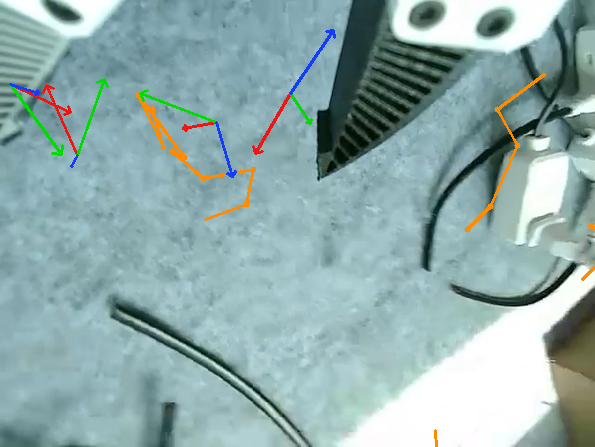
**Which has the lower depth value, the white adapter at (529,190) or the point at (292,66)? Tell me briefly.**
I'd say the point at (292,66).

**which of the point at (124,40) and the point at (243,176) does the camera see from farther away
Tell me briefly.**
My answer is the point at (243,176).

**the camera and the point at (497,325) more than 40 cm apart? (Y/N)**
N

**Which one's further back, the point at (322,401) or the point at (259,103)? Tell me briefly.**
The point at (322,401) lies farther out.

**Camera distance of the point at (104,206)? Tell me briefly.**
Approximately 14.3 cm.

